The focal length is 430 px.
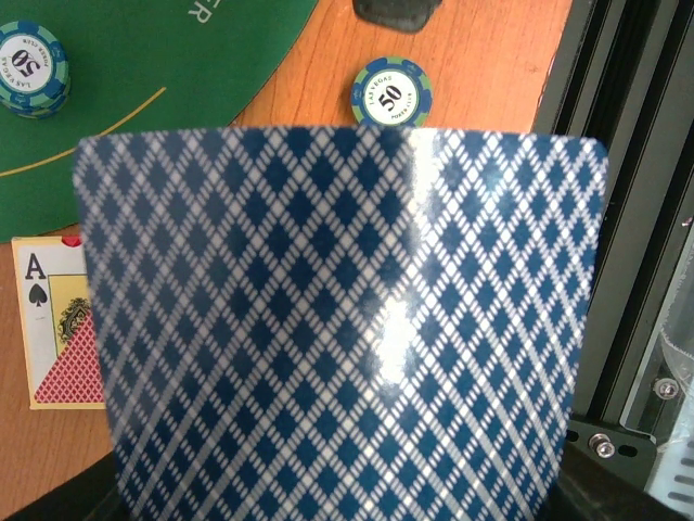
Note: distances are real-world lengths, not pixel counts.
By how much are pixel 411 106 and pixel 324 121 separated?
4.6 cm

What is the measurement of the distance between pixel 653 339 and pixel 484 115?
0.158 metres

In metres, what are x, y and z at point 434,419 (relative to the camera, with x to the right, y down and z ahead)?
(0.010, 0.017, 0.045)

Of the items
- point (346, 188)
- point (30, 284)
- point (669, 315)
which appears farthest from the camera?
point (669, 315)

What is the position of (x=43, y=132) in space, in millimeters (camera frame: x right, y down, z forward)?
(-159, -69, 223)

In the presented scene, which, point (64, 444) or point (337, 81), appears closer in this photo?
point (337, 81)

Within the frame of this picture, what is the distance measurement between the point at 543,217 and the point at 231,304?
0.112 feet

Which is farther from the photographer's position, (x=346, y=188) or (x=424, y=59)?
(x=424, y=59)

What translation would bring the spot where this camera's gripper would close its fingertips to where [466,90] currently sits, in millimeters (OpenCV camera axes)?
(65, -125, 127)

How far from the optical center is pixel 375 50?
220mm

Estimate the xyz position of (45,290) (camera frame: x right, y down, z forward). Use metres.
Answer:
(-0.152, 0.014, 0.214)

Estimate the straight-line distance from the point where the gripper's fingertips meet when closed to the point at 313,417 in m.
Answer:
0.055

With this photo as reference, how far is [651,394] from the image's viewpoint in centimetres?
24.1

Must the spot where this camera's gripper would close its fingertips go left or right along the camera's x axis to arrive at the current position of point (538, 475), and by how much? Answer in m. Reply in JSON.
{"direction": "right", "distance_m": 0.024}

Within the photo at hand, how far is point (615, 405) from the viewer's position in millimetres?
242

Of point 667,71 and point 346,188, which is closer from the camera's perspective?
point 346,188

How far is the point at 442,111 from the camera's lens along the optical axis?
22.3cm

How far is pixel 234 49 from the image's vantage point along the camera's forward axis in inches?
8.61

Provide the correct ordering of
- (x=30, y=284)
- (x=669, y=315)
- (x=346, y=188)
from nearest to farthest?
(x=346, y=188) → (x=30, y=284) → (x=669, y=315)

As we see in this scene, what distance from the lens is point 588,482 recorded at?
5.7 cm

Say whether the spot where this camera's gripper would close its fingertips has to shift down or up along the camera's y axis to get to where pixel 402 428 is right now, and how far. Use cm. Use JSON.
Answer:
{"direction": "up", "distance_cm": 1.7}

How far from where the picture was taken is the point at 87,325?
0.711ft

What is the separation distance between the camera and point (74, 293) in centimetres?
21.5

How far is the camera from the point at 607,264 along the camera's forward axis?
0.234m

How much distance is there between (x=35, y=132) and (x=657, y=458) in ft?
1.274

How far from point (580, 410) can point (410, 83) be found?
0.678ft

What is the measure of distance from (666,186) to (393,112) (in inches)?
6.15
